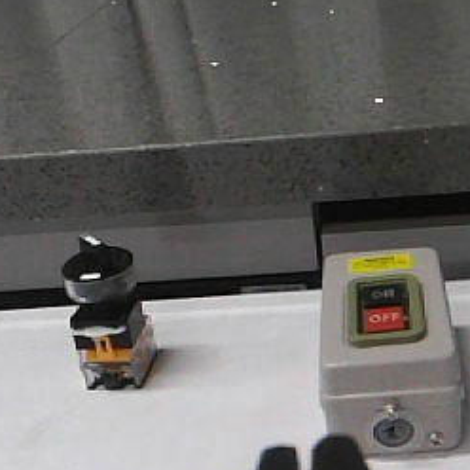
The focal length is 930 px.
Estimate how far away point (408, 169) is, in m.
0.49
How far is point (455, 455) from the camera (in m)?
0.39
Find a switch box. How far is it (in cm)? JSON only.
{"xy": [389, 355], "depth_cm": 37.7}
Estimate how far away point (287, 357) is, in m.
0.48
